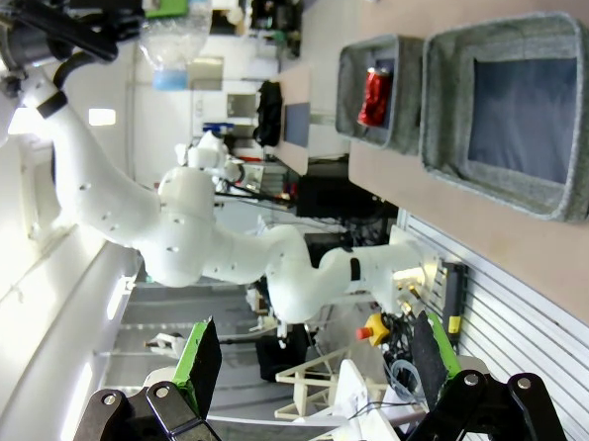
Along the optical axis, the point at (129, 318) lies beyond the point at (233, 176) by 214 centimetres.
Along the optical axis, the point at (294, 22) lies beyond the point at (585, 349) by 406 centimetres.
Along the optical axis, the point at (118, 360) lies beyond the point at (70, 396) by 101 centimetres.
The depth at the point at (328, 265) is 85 centimetres.
